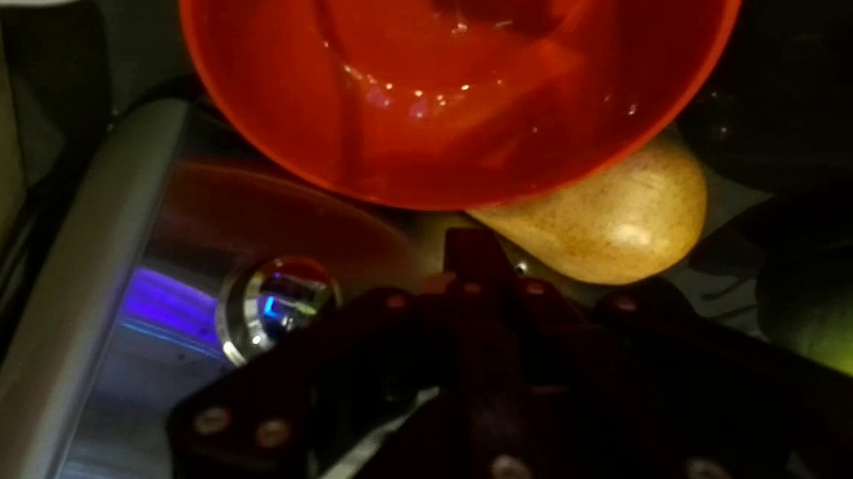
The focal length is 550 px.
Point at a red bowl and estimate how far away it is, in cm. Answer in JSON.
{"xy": [447, 74], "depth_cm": 19.4}
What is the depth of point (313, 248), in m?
0.185
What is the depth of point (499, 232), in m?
0.219
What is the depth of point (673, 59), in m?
0.140
